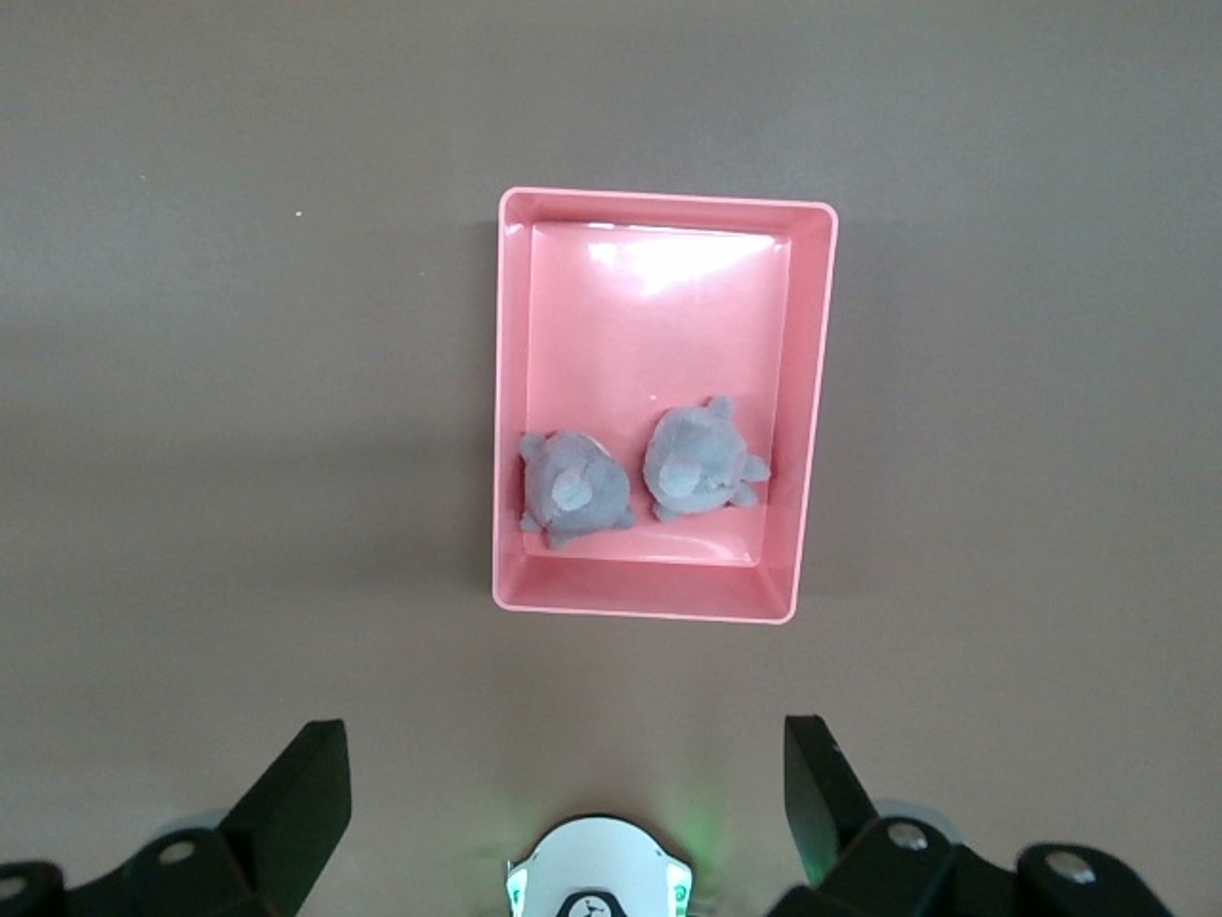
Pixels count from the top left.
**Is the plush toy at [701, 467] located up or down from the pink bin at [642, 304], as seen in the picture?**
down

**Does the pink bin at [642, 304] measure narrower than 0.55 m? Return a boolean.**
true

